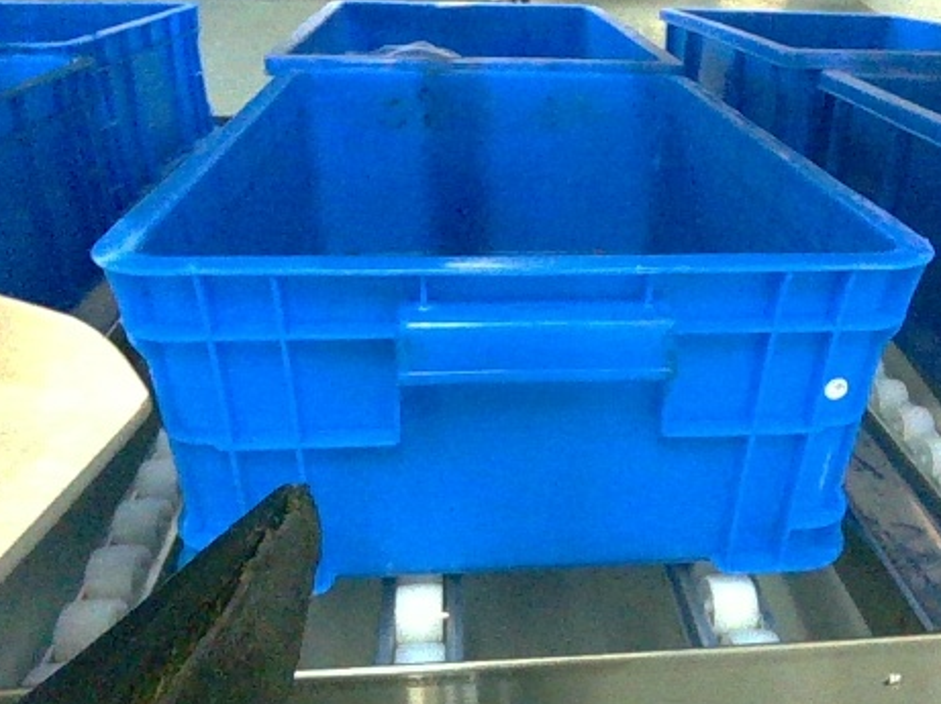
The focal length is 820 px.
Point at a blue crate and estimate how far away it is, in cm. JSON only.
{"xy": [548, 319], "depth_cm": 30.0}
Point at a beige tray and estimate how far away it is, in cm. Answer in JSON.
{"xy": [7, 405], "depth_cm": 30.0}
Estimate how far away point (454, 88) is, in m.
0.667
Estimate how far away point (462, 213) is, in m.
0.704
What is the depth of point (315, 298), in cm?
29.7
